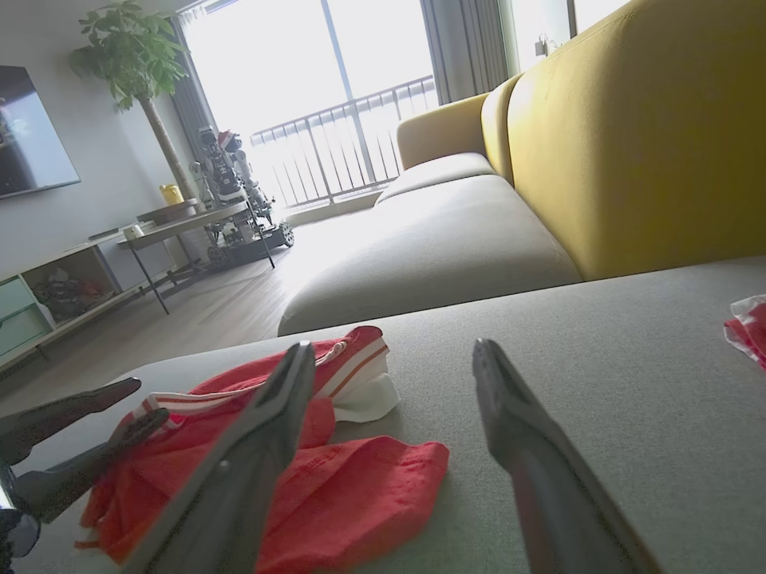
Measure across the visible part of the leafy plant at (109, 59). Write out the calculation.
Physical size ≈ 72.3 cm
Endpoints: (76, 72), (168, 38)
Size in the image = √((168 − 76)² + (72 − 38)²) = 98 px
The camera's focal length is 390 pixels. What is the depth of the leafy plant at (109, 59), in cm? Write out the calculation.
Distance = focal length × physical size / size in the image = 390 × 72.3 / 98 = 287.7 cm
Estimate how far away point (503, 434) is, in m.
0.084
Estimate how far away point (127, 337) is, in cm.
215.3
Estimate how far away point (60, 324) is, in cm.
213.0
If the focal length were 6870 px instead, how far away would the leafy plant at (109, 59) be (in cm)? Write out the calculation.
Distance = focal length × physical size / size in the image = 6870 × 72.3 / 98 = 5068.4 cm
